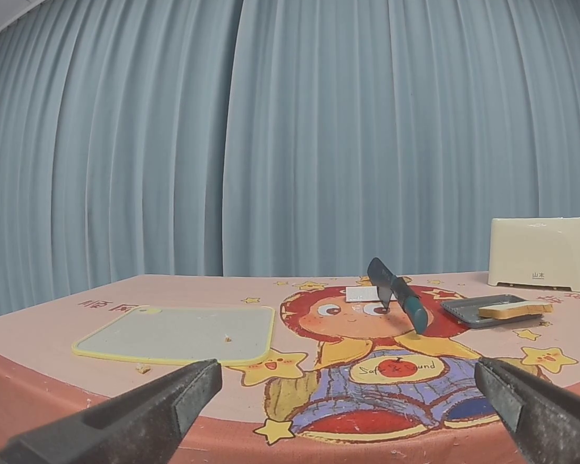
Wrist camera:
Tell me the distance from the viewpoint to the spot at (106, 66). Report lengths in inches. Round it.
54 in.
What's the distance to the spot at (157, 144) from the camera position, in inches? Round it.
52 in.
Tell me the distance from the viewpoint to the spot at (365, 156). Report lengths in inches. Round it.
47 in.
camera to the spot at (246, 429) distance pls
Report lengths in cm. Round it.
18 cm.
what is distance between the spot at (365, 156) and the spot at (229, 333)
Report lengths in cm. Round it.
104 cm.
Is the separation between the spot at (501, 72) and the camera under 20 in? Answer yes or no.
No.
